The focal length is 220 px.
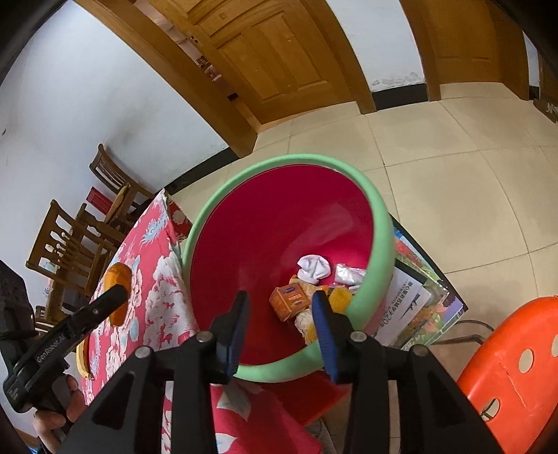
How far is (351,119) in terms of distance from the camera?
3.448 ft

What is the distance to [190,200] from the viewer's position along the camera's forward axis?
5.232 ft

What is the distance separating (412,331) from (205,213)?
0.38m

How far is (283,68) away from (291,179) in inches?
51.45

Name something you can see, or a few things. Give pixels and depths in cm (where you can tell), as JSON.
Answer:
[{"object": "orange stool", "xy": [516, 367]}, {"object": "bin", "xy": [380, 224], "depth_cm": 14.0}, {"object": "banana", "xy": [83, 353]}, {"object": "white wad", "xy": [314, 267], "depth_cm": 39.6}, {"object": "orange box", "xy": [289, 302], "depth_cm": 35.3}]

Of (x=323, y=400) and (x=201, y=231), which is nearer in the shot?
(x=323, y=400)

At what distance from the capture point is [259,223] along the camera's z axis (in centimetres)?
32.4

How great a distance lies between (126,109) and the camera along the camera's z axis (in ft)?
3.30

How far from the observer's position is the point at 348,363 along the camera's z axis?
6.7cm

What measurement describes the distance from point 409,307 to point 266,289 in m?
0.26

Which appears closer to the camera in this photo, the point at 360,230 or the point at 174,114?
the point at 360,230

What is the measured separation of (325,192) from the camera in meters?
0.26

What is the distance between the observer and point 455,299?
269 millimetres

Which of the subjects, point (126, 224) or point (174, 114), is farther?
point (126, 224)

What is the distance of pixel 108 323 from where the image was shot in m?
0.29

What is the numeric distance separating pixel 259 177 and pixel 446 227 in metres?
0.65

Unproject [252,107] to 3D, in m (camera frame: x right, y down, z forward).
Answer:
(-0.207, -1.039, 1.394)

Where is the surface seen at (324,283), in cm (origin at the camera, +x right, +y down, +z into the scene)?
(8.8, 7.9, 40.6)
